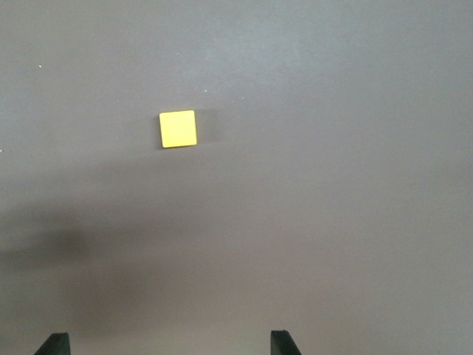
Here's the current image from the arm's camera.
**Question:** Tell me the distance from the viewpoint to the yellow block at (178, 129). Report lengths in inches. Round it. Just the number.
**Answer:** 20

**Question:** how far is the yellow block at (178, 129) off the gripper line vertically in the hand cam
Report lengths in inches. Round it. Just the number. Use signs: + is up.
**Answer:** +6

